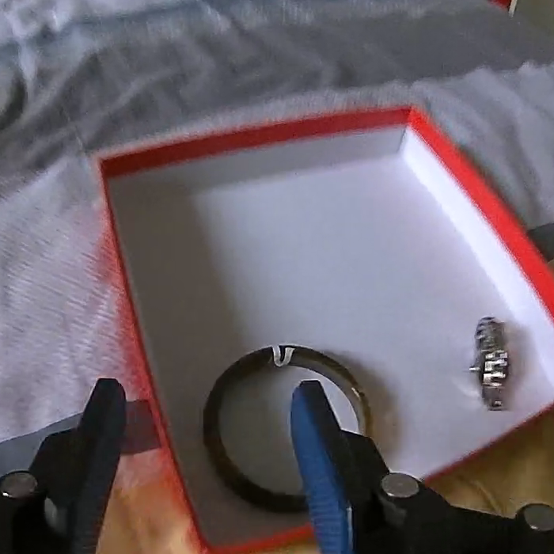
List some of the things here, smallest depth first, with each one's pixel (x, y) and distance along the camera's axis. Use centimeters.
silver ring: [490, 366], 21.0 cm
dark round bangle: [256, 361], 22.0 cm

